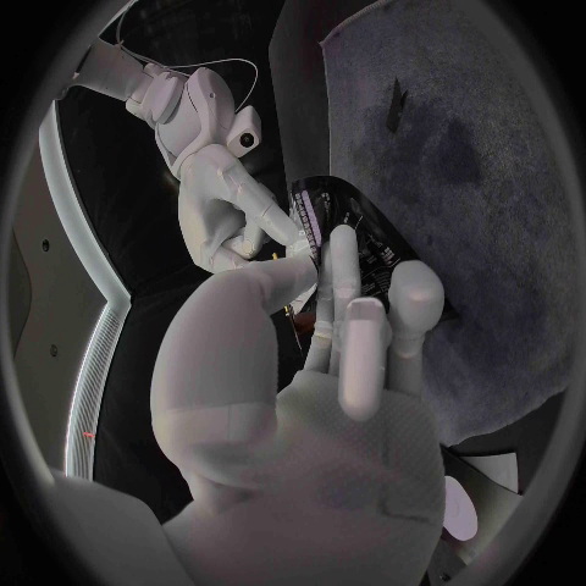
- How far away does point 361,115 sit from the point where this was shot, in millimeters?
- Close to 124mm.
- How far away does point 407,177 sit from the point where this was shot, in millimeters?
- Close to 106mm.
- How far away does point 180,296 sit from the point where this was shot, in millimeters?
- Close to 1021mm.
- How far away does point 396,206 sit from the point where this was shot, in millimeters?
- Close to 129mm.
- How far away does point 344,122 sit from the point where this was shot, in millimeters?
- Close to 154mm.
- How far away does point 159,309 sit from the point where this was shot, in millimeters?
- Close to 952mm.
